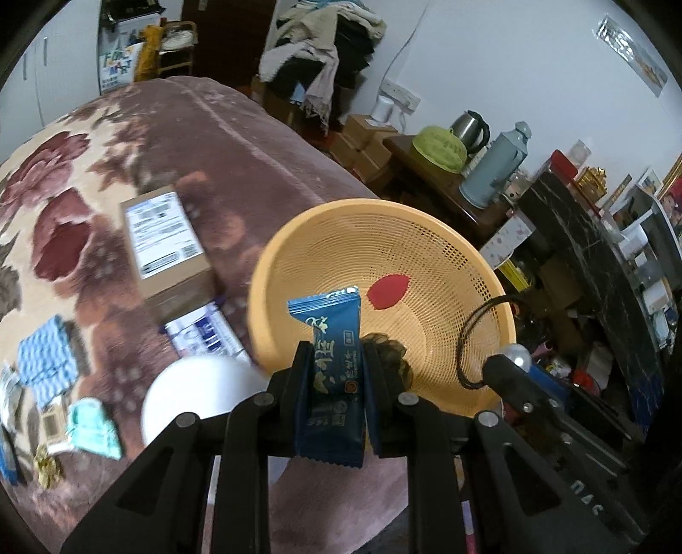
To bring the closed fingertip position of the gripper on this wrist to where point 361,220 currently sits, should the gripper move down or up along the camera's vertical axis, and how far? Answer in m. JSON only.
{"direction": "up", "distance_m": 0.114}

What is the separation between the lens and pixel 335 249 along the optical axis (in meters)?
0.324

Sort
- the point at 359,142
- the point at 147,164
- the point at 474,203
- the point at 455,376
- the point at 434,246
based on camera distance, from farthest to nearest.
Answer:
1. the point at 359,142
2. the point at 474,203
3. the point at 147,164
4. the point at 434,246
5. the point at 455,376

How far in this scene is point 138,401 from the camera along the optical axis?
207 millimetres

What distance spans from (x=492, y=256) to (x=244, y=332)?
83.3 cm

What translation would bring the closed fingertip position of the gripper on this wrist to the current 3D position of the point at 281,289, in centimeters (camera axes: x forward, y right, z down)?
(12.6, -5.8, -3.0)

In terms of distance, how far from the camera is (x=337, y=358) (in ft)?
0.342

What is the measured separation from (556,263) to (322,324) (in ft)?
3.497

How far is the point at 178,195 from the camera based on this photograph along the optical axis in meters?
0.364

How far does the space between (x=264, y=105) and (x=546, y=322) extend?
2106mm

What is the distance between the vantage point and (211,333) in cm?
26.7

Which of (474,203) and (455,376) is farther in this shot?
(474,203)

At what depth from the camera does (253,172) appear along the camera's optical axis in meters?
0.416

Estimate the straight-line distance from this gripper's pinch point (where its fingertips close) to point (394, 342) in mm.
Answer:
168

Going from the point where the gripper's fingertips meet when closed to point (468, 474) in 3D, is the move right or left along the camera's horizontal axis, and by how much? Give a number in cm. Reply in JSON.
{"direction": "right", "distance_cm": 3.8}

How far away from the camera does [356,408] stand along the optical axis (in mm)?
96

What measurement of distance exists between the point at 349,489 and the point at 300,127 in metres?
1.692

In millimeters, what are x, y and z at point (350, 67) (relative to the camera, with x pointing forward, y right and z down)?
(1074, 52, -1181)

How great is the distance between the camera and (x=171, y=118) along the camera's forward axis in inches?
17.41

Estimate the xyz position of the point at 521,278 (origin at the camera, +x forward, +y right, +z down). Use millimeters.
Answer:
(804, 662, -22)

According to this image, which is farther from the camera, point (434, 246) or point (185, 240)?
point (434, 246)

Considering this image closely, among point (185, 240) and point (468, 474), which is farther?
point (185, 240)

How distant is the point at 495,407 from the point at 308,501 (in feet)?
0.692

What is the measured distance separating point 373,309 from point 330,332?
0.246 metres

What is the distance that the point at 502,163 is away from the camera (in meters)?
0.676

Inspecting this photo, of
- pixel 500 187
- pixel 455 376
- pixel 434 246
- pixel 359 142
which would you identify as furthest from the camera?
pixel 359 142

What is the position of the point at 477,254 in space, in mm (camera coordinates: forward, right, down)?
(302, 175, -39)
